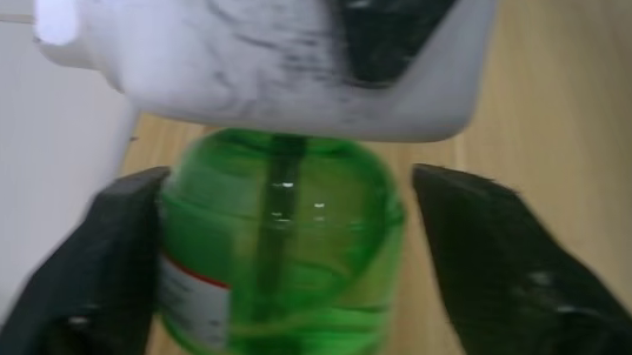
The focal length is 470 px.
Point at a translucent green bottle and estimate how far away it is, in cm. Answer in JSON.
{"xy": [284, 225], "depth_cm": 7.4}
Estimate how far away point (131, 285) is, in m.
0.067
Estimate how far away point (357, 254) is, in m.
0.078
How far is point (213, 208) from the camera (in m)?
0.076
